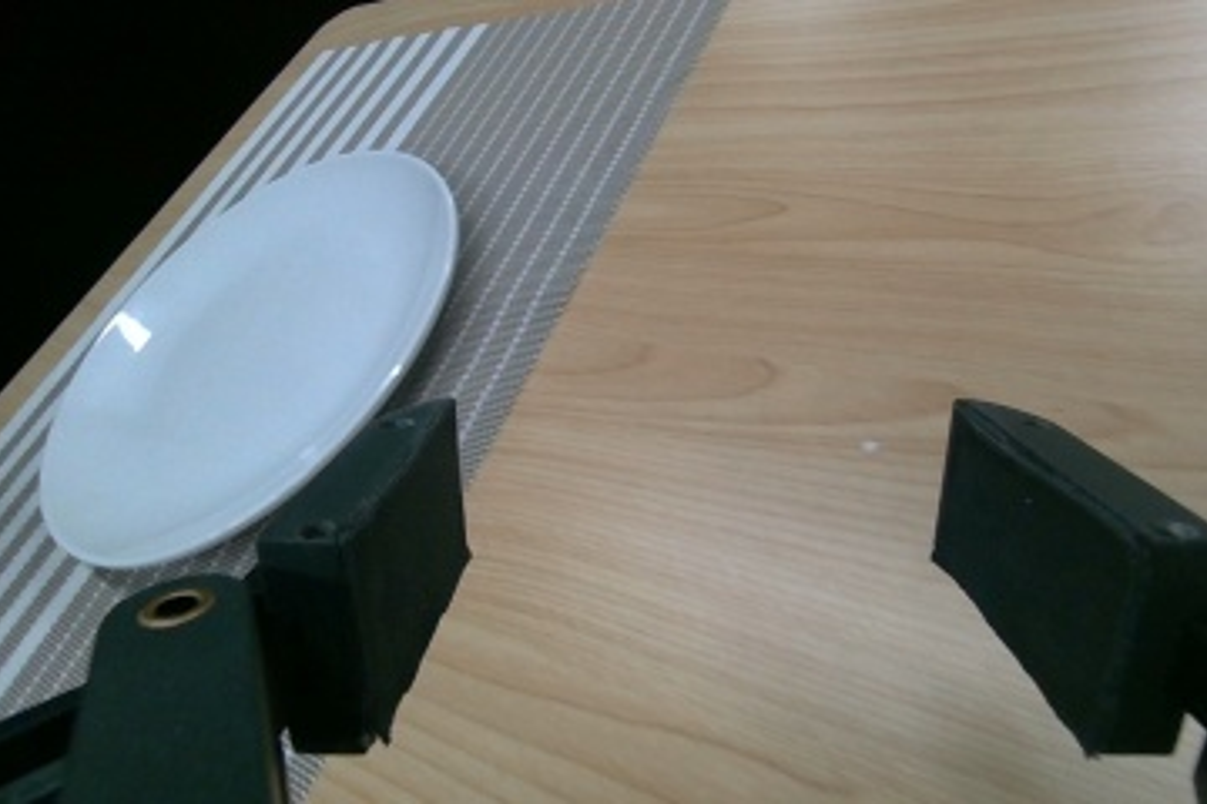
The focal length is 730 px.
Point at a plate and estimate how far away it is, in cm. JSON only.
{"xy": [249, 356], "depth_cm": 30.9}
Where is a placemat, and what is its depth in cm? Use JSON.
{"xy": [528, 98], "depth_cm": 33.8}
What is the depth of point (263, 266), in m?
0.347
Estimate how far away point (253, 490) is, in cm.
24.6
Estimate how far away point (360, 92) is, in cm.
41.5
